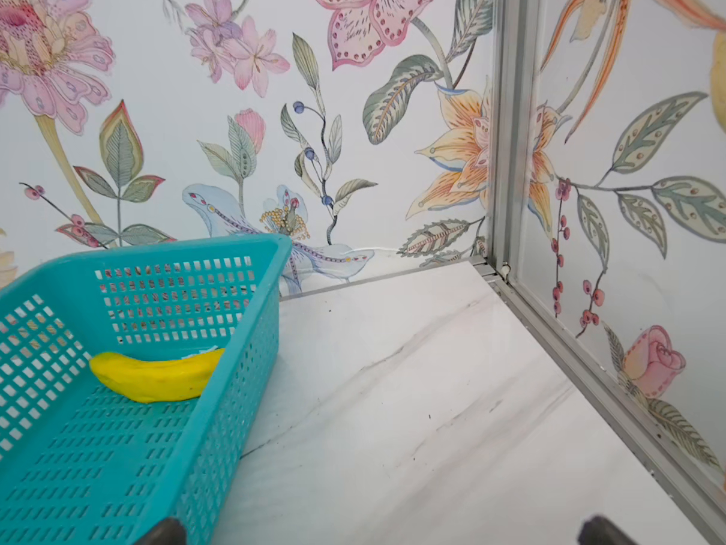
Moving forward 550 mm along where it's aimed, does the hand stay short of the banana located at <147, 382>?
No.
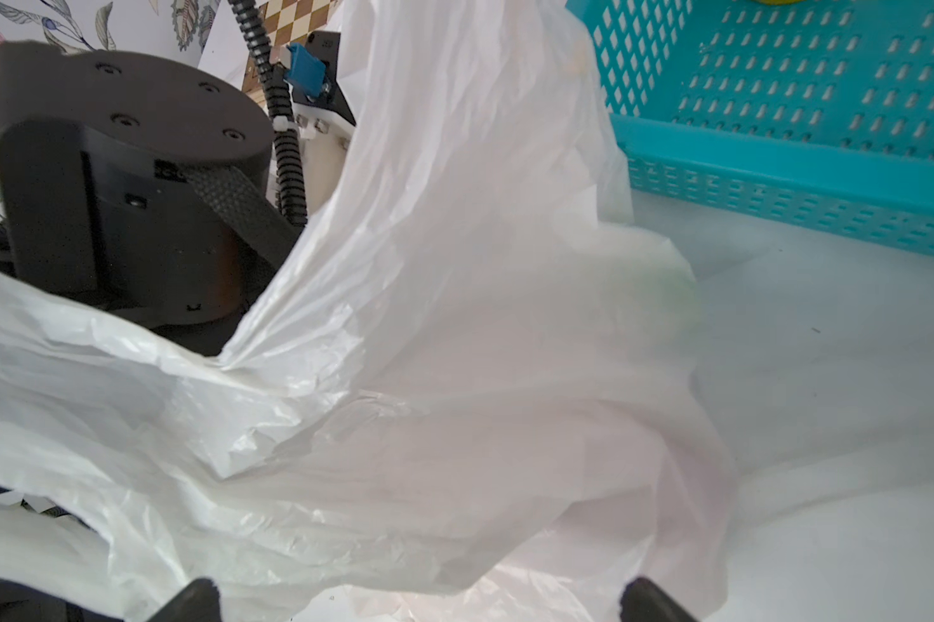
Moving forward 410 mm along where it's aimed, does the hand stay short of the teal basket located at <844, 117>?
No.
